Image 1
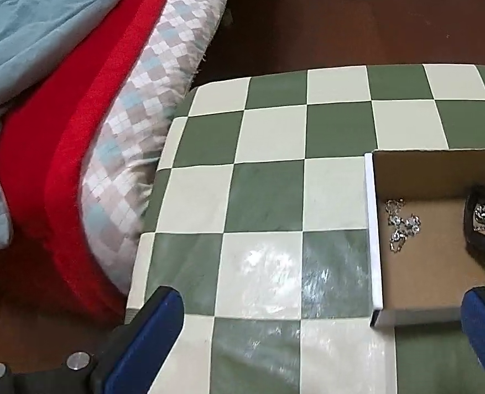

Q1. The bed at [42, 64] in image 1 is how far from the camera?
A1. 0.495m.

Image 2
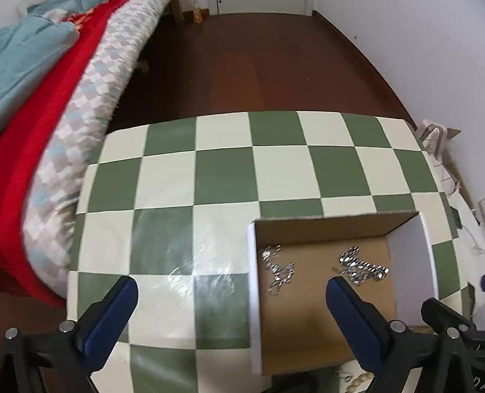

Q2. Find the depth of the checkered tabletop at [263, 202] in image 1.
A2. 0.326m.

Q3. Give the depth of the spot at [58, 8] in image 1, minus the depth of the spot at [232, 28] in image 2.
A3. -0.853m.

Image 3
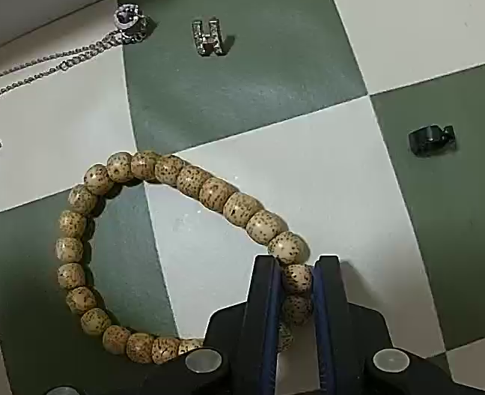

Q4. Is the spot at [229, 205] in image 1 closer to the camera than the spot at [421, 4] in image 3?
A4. No.

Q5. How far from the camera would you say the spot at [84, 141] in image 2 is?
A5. 0.330m.

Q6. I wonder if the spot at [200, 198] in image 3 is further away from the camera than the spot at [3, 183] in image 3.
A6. No.

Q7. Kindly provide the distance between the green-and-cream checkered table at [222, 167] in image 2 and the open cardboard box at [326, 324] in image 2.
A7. 0.218m.

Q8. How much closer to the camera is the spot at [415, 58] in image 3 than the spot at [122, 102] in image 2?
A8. 0.861m.

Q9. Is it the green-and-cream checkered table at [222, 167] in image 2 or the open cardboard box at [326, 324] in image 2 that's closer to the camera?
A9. The open cardboard box.

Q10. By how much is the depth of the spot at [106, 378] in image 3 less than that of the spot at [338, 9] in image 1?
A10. 1.092m.

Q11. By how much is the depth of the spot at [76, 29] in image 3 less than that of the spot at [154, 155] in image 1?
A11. 0.279m.

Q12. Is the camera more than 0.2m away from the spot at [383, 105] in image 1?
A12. Yes.

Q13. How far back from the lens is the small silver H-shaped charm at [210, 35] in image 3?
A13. 0.143m.

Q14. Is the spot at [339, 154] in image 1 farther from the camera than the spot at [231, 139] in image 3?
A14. Yes.

